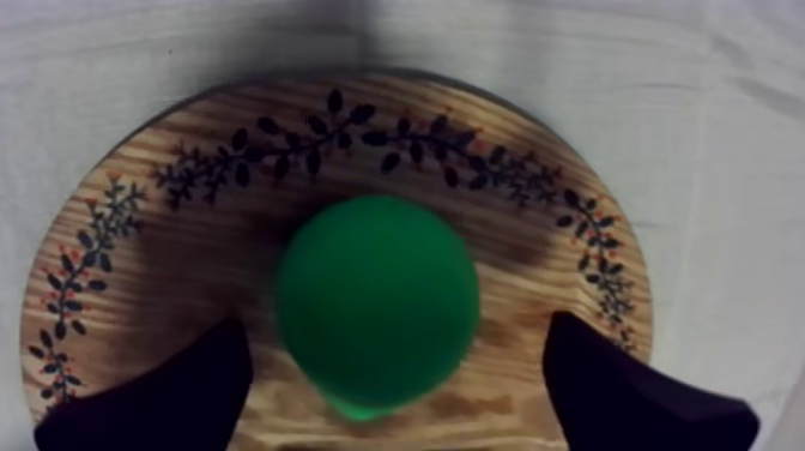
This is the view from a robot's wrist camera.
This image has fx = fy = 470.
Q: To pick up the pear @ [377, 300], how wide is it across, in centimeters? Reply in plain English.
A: To fit around the pear @ [377, 300], the fingers should spread 6.1 cm.
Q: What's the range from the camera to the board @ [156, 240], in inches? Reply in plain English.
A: The z-distance from the camera to the board @ [156, 240] is 5.7 in.
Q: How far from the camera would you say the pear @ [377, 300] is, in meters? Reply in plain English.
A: The estimated depth of the pear @ [377, 300] from the camera is 0.123 m.
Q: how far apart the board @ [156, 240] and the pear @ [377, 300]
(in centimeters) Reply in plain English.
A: In the real scene, the board @ [156, 240] and the pear @ [377, 300] are separated by 8.4 cm, point to point.
